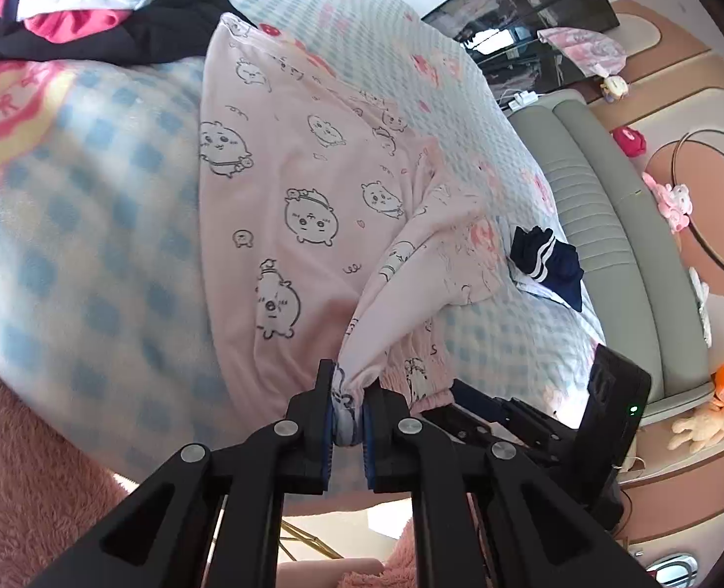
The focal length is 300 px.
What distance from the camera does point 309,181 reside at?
0.203 metres

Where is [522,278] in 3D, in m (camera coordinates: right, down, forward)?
(0.304, -0.028, 0.521)

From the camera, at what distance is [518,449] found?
0.226ft

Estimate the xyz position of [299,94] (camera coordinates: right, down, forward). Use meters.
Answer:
(-0.058, -0.193, 0.245)

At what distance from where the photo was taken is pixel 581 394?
0.459 m

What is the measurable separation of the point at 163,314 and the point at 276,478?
91mm

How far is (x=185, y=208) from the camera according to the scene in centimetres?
12.5

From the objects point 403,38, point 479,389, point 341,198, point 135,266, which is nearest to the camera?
point 135,266

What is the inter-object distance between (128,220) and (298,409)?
0.111 meters

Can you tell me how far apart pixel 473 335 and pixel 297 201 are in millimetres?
228

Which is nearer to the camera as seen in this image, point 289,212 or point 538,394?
point 289,212

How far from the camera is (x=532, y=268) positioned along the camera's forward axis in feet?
1.672

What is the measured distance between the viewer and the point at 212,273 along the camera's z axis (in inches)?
5.27

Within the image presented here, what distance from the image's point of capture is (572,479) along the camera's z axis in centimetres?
12.6

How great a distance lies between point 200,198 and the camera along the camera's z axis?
5.22 inches

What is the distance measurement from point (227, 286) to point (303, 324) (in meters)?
0.046

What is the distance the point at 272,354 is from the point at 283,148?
14.2 centimetres

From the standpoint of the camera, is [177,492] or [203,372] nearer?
[177,492]

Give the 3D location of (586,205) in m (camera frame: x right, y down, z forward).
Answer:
(0.868, -0.333, 0.898)

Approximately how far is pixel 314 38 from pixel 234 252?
0.391m

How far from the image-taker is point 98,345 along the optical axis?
0.083m

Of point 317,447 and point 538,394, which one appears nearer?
point 317,447

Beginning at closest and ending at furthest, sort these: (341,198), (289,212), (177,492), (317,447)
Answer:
(177,492) < (317,447) < (289,212) < (341,198)
